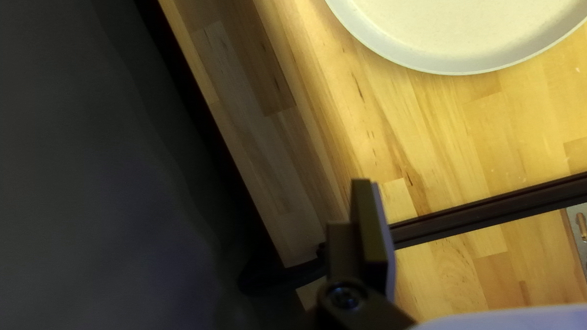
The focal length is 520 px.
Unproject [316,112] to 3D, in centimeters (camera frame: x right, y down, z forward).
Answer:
(2.2, -4.9, 49.1)

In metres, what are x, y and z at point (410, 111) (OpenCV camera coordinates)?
(0.106, -0.048, 0.470)

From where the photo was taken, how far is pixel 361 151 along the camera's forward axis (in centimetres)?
49.4

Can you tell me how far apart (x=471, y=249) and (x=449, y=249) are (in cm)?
2.1

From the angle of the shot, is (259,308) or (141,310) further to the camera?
(259,308)

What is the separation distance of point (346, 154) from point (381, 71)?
0.084m

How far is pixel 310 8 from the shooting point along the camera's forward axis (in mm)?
461

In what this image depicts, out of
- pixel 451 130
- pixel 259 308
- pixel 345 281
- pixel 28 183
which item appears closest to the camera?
pixel 345 281

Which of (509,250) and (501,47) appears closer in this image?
(501,47)

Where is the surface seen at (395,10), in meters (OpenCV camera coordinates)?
(0.086, -0.129, 0.444)

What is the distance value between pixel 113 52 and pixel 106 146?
12.4cm

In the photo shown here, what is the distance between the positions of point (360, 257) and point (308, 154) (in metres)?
0.394

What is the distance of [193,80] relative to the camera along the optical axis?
1.713 ft

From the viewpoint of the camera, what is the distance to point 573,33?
1.375 feet

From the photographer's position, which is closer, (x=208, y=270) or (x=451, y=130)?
(x=451, y=130)

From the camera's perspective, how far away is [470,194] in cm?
48.4

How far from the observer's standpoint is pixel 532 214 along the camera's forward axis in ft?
1.523

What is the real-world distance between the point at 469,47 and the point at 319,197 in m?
0.196

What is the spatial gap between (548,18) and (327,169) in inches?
8.91

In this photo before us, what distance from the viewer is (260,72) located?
492mm

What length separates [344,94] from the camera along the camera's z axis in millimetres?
480

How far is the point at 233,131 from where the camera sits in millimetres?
519

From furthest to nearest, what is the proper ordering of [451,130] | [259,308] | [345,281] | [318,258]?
[259,308]
[318,258]
[451,130]
[345,281]
